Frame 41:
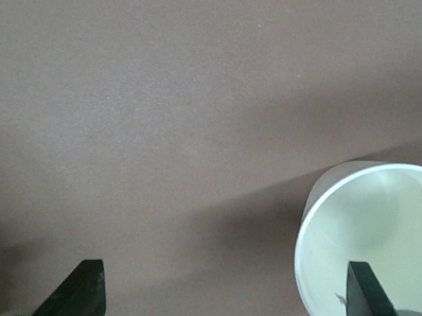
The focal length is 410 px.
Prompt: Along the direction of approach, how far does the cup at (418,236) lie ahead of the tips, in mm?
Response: 47 mm

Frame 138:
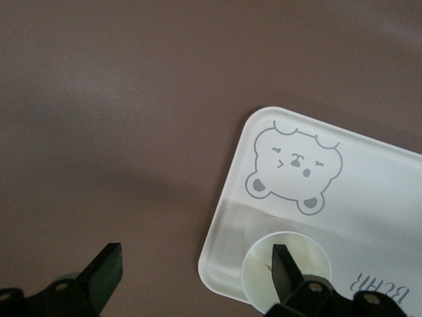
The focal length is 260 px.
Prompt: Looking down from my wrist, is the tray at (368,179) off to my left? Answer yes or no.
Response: no

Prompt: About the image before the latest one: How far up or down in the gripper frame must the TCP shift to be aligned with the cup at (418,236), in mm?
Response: up: 3 mm

